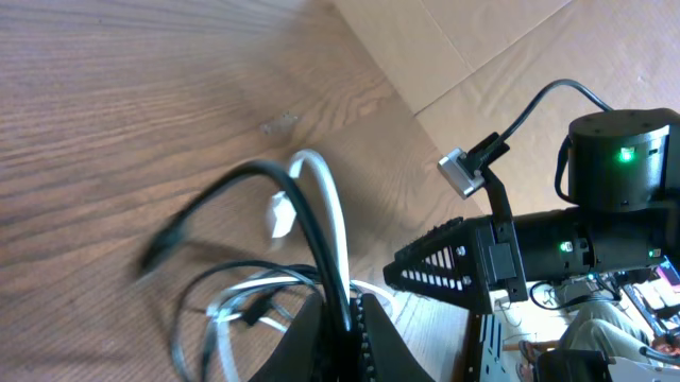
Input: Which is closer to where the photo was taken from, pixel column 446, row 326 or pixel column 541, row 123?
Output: pixel column 446, row 326
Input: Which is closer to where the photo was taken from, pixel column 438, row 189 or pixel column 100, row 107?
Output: pixel column 100, row 107
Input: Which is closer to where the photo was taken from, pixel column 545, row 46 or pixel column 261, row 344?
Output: pixel column 261, row 344
